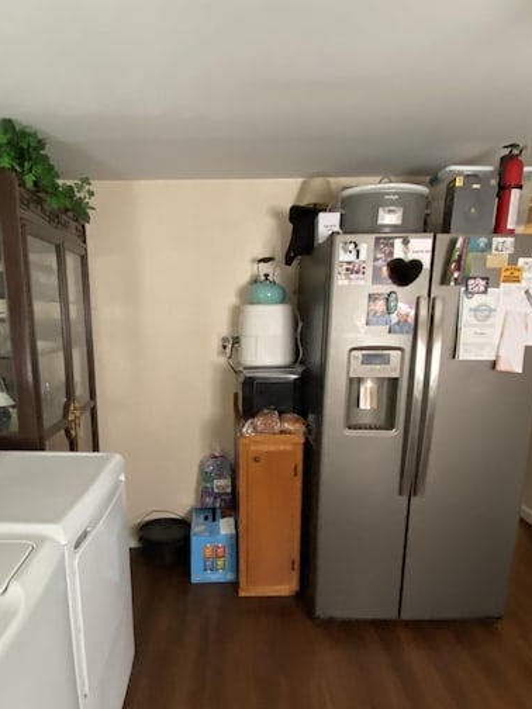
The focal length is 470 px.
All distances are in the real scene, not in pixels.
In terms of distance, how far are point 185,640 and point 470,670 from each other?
1229mm

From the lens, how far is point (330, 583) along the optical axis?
2105 mm

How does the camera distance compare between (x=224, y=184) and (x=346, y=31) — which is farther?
(x=224, y=184)

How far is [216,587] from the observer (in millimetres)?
2386

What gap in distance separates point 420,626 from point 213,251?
2211 millimetres

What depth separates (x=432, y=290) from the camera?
205 centimetres

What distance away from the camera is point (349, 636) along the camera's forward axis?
6.75ft

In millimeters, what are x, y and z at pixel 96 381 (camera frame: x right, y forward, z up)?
(-1012, 2728, -180)

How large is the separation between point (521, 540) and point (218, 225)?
2.73m

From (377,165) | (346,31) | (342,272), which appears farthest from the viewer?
(377,165)

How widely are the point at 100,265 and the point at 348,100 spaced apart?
1565mm

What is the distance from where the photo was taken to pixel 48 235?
2.06 meters

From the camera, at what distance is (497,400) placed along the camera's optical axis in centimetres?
211

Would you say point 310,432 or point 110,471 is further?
point 310,432

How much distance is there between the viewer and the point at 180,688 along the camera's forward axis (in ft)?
5.50

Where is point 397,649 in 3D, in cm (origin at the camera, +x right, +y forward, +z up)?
(59, 199, -133)

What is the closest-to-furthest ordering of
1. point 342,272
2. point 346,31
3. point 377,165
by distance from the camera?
point 346,31 → point 342,272 → point 377,165

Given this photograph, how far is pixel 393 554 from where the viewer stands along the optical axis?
6.95 ft

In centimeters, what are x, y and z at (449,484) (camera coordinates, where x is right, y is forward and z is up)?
(81, 212, -60)

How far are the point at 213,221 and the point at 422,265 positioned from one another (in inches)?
47.6

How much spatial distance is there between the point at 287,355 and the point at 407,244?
0.77 meters

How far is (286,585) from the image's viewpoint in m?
2.33

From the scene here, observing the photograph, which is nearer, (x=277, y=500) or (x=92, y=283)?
(x=277, y=500)
